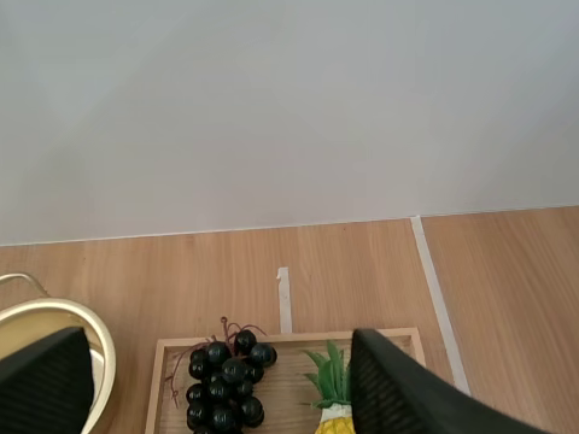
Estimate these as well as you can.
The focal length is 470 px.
The surface at column 249, row 352 sits 44 centimetres from the camera.
From the lens, the surface at column 192, row 410 is about 40 centimetres away.
Ranking the surface at column 335, row 422 and the surface at column 27, row 236 by depth, the farther comes out as the surface at column 27, row 236.
The straight-line distance between the surface at column 249, row 352 and the surface at column 192, row 410 is 7 centimetres.
The camera is separated from the surface at column 527, row 104 by 44 centimetres.
Relative to the camera, the surface at column 118, row 112 sits at a depth of 42 centimetres.
From the viewpoint of this photo, the surface at column 514, row 63 is 41 centimetres away.
